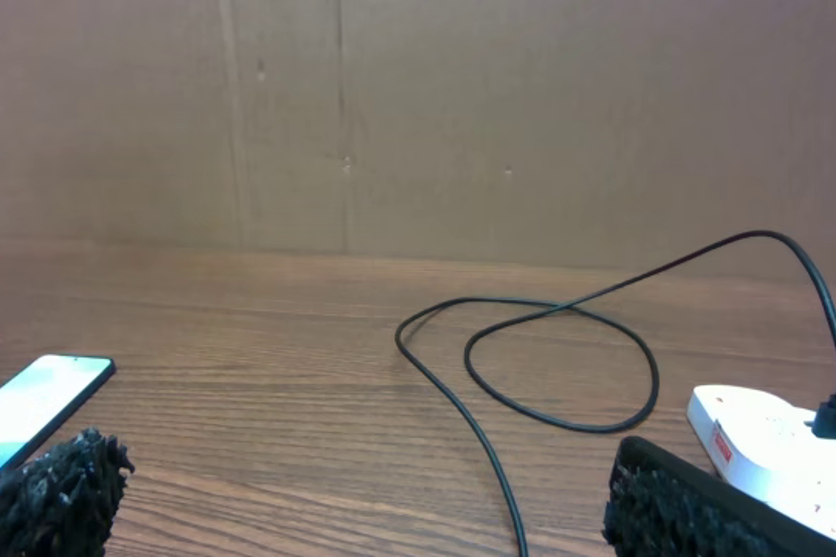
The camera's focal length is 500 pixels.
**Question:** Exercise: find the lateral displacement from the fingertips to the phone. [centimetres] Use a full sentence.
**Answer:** Centering the tool tip on the phone calls for a sideways translation of 26.8 centimeters to the left.

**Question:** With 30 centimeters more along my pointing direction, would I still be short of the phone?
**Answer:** No.

